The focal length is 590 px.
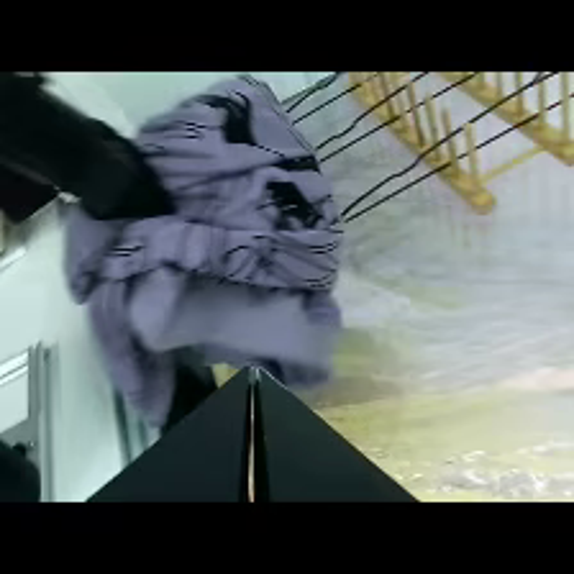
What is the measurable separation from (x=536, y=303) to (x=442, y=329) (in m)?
0.08

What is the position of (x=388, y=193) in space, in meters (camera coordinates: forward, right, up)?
(0.715, 0.169, 0.152)

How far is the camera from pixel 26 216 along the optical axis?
108.4cm

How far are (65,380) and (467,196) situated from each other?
1.722 ft

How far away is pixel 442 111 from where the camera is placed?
0.78 meters

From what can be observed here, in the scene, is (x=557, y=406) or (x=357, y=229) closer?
(x=557, y=406)

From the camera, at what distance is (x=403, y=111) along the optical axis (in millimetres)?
816

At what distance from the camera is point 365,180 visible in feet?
2.46

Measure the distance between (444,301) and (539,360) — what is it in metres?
0.11

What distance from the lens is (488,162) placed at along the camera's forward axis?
2.220ft

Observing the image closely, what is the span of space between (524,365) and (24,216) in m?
0.90

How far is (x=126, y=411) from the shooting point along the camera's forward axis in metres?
0.65

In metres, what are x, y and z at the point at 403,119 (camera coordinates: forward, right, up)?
(0.804, 0.211, 0.273)

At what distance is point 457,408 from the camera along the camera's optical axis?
49.1 centimetres

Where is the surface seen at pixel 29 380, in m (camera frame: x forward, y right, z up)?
(0.757, -0.283, -0.080)

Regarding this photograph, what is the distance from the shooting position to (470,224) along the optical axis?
624 mm

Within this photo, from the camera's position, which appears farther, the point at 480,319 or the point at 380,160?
the point at 380,160

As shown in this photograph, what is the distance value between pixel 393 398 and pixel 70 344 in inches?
17.68

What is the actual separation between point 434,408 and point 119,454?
1.056ft

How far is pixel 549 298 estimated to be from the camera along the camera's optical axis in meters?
0.53
